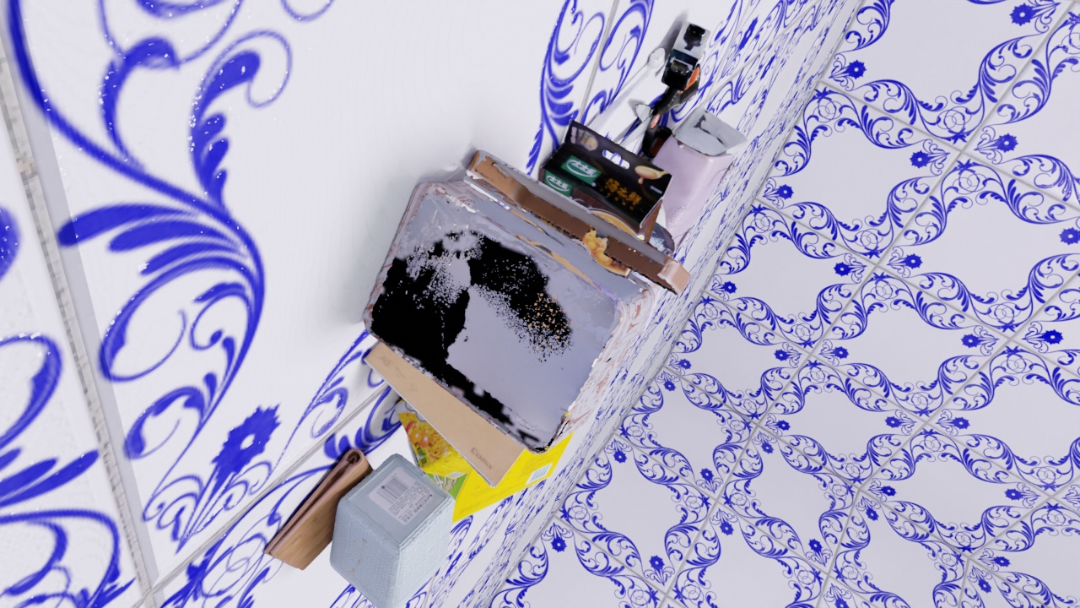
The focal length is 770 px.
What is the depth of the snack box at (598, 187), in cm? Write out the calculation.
Opposite edges: (540, 169), (673, 244)
True size ≈ 14.7 cm
Size in the image = sqrt((673 - 540)^2 + (244 - 169)^2) = 153 px
Depth = focal length * true size / size in the image = 770 * 14.7 / 153 = 74.0 cm
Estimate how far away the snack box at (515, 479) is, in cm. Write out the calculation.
Opposite edges: (407, 430), (567, 445)
True size ≈ 20.6 cm
Size in the image = sqrt((567 - 407)^2 + (445 - 430)^2) = 161 px
Depth = focal length * true size / size in the image = 770 * 20.6 / 161 = 98.5 cm
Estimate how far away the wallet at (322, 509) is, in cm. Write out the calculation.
Opposite edges: (367, 459), (282, 562)
True size ≈ 12.2 cm
Size in the image = sqrt((367 - 282)^2 + (562 - 459)^2) = 134 px
Depth = focal length * true size / size in the image = 770 * 12.2 / 134 = 70.1 cm
